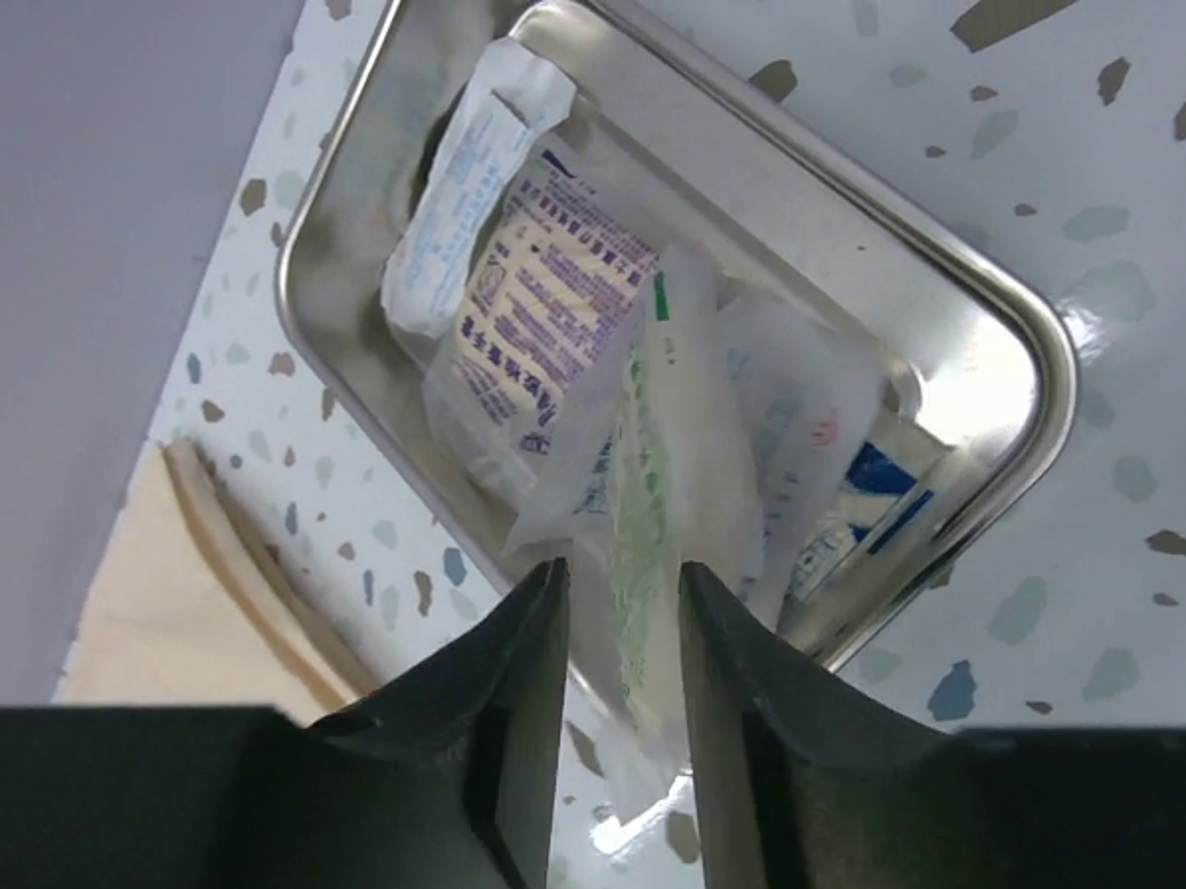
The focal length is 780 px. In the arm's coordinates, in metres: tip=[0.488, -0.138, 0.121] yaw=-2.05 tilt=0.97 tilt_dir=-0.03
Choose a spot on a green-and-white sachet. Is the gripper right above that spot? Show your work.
Green-and-white sachet: pixel (662, 456)
Where the gripper would land: (782, 540)
Offset right in the image: about -0.004 m
Offset up in the image: about 0.024 m
Image right, in the arm's axes = (cos(yaw), sin(yaw)) = (cos(-2.05), sin(-2.05)) = (-0.461, -0.887)
Image up, in the arm's axes = (-sin(yaw), cos(yaw)) = (0.887, -0.461)
Move = offset right * image right + offset up * image up = -0.004 * (-0.461, -0.887) + 0.024 * (0.887, -0.461) = (0.023, -0.008) m
Target = tip + move = (0.488, -0.138) + (0.023, -0.008) = (0.511, -0.146) m
Length of the move = sqrt(0.023^2 + (-0.008)^2) = 0.024 m
Lined up (within 0.02 m)? 0.024 >= 0.02, so no
